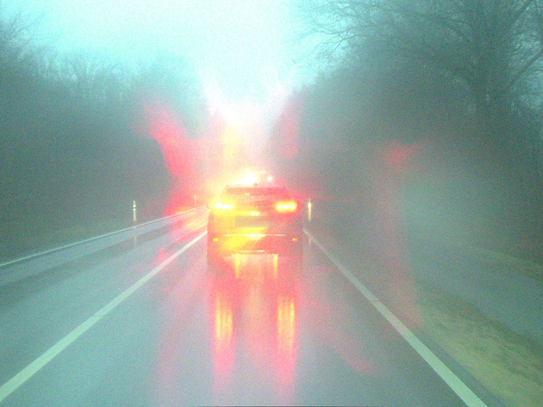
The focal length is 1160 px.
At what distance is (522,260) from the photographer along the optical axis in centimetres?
2687

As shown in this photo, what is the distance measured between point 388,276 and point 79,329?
9658 millimetres

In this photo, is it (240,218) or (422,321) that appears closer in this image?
(422,321)

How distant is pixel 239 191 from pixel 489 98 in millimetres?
25508

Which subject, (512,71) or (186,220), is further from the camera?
(512,71)

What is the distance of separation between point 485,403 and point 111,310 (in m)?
6.82

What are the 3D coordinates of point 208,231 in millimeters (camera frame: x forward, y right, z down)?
(20010, -1080, 471)

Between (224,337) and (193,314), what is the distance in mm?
657

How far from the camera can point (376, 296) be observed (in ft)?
52.3

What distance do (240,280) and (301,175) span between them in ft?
6.88

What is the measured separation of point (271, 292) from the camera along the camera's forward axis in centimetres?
2009

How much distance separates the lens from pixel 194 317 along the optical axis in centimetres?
1998

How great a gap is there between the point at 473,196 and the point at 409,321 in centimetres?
3200

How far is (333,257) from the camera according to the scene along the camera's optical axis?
20.0 meters

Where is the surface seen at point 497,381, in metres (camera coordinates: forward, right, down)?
(9.41, 1.83, 1.43)

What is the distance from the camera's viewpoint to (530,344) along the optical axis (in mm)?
11738

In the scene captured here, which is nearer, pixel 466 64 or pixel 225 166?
pixel 225 166

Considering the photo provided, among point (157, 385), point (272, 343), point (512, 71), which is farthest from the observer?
point (512, 71)

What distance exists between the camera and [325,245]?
65.9 ft

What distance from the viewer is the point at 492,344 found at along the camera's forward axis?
11.6 m

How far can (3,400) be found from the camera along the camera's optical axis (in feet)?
26.7

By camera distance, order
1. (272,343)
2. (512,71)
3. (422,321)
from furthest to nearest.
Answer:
1. (512,71)
2. (272,343)
3. (422,321)

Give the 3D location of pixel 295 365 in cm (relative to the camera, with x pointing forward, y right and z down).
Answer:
(2000, 42, 277)
